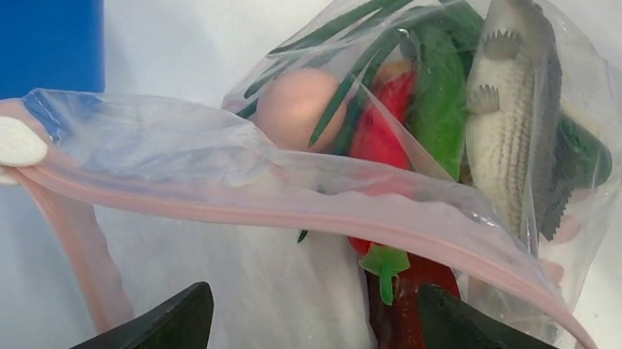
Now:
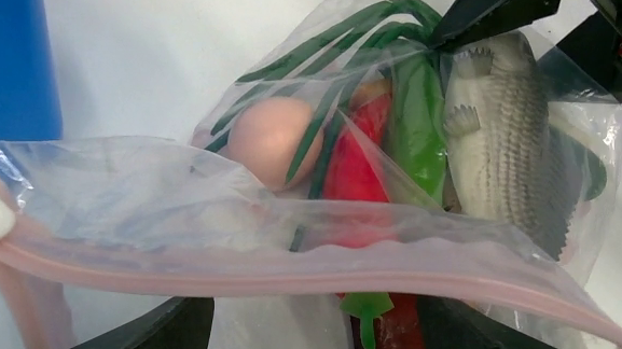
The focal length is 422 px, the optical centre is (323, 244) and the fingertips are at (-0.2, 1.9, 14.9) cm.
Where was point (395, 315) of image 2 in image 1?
[409, 276]
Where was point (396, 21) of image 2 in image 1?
[420, 4]
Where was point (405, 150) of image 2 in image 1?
[426, 125]
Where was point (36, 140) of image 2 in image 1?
[73, 90]
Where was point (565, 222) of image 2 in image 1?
[561, 205]
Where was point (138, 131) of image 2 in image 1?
[171, 97]
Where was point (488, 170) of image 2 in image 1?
[502, 150]
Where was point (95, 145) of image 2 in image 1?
[127, 100]
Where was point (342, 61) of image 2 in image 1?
[369, 39]
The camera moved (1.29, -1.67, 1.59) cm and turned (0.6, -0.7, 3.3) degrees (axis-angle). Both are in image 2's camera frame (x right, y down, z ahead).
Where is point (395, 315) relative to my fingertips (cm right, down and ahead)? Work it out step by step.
Same point in image 1: (409, 276)
Lens distortion: small
With the camera's turn undone = (409, 276) rotated by (-0.6, 0.7, -3.3) degrees = (416, 275)
Disparity in y = 275 - 315 = -40 px
Pixels from centre = 275 - 244 = 31 px
Depth = (focal length × move down - pixels from centre × move ahead) / disparity = (422 × (-1.67) - 31 × 1.59) / (-40) = (-704.74 - 49.29) / (-40) = -754.03 / (-40) = 18.9 cm
Right of the camera = (x - centre x) × depth / focal length = (395 - 323) × 18.9 / 422 = 3.2 cm
Down from the camera = (y - centre y) × depth / focal length = (315 - 244) × 18.9 / 422 = 3.2 cm
From the fingertips = (right, down, depth) - fingertips = (3.2, 3.2, 18.9) - (-0.2, 1.9, 14.9) = (3.4, 1.3, 4.0) cm
Is that point where the fingertips would close? no
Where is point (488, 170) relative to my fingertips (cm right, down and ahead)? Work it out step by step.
Same point in image 1: (502, 150)
Lens distortion: small
With the camera's turn undone = (502, 150) rotated by (-0.6, 0.7, -3.3) degrees = (502, 144)
Disparity in y = 144 - 170 = -26 px
Pixels from centre = 144 - 244 = -100 px
Depth = (focal length × move down - pixels from centre × move ahead) / disparity = (422 × (-1.67) - (-100) × 1.59) / (-26) = (-704.74 - (-159)) / (-26) = -545.74 / (-26) = 21.0 cm
Right of the camera = (x - centre x) × depth / focal length = (488 - 323) × 21.0 / 422 = 8.2 cm
Down from the camera = (y - centre y) × depth / focal length = (170 - 244) × 21.0 / 422 = -3.7 cm
From the fingertips = (right, down, depth) - fingertips = (8.2, -3.7, 21.0) - (-0.2, 1.9, 14.9) = (8.4, -5.6, 6.1) cm
Is that point where the fingertips would close? no
